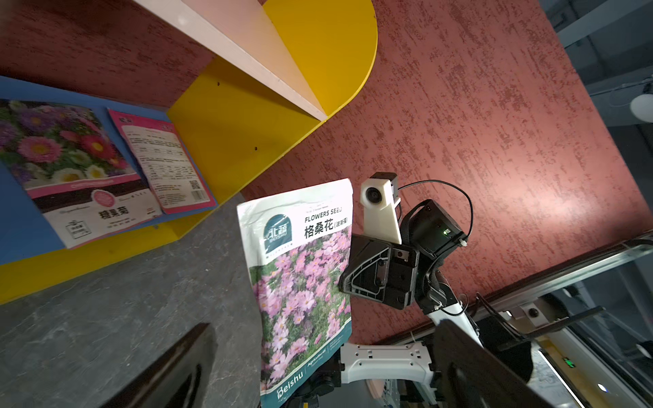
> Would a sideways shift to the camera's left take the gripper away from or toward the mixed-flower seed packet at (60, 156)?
toward
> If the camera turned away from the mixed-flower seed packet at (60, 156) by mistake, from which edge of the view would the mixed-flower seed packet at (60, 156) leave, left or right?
left
